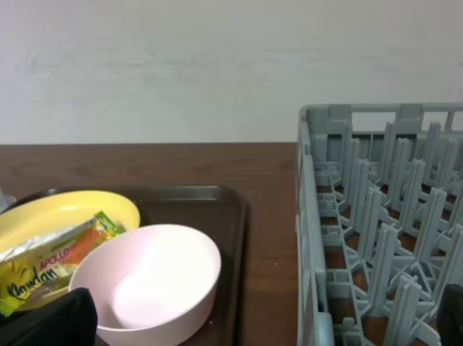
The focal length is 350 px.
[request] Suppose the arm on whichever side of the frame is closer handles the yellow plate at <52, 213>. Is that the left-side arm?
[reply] Yes.
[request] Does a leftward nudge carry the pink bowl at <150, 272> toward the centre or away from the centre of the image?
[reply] Away from the centre.
